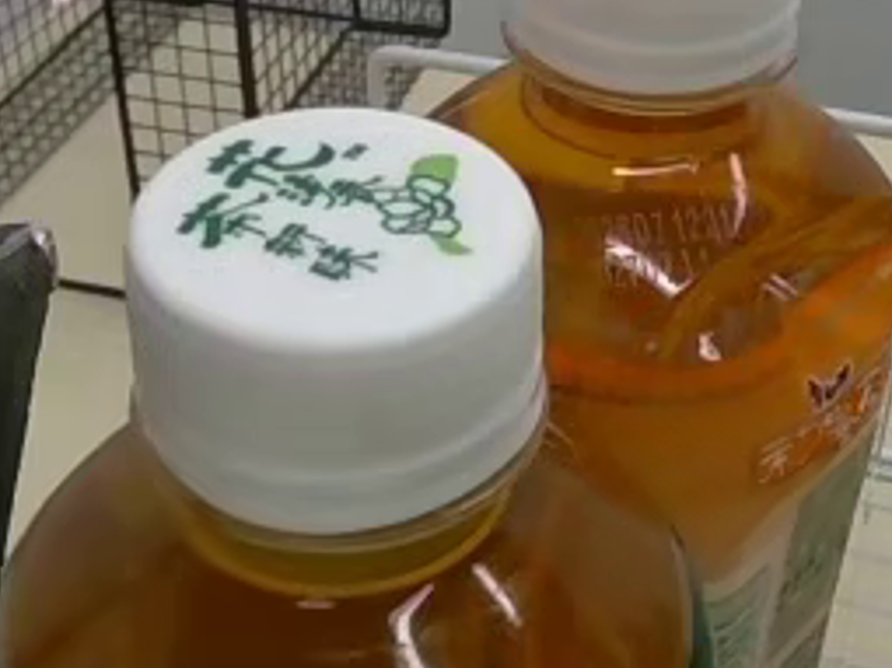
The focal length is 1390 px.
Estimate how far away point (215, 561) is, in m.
0.100
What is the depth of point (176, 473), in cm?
9.6
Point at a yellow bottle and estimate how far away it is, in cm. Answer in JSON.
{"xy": [729, 239], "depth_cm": 15.0}
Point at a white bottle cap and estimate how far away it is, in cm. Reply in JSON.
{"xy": [330, 264], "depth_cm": 8.9}
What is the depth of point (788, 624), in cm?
18.7
